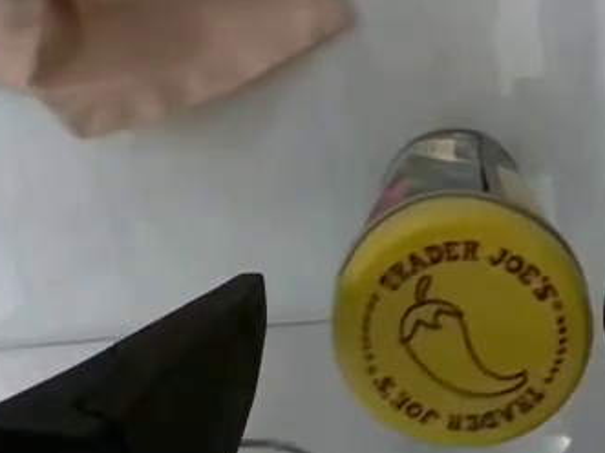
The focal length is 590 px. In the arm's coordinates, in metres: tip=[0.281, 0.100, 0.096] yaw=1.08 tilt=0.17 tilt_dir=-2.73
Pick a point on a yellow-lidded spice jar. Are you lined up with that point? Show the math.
Yellow-lidded spice jar: at (467, 322)
Where the gripper would land: (443, 299)
Error right in the picture ≈ 0.005 m
Error up in the picture ≈ -0.004 m
Picture right, in the arm's axes = (cos(yaw), sin(yaw)) = (cos(1.08), sin(1.08)) = (0.471, 0.882)
Picture up, in the arm's axes = (-sin(yaw), cos(yaw)) = (-0.882, 0.471)
Move = error right * picture right + error up * picture up = 0.005 * (0.471, 0.882) + (-0.004) * (-0.882, 0.471) = (0.006, 0.003) m
Target = tip + move = (0.281, 0.100) + (0.006, 0.003) = (0.287, 0.103) m
Distance to move = sqrt(0.006^2 + 0.003^2) = 0.007 m
Lined up (within 0.02 m)? 0.007 < 0.02, so yes
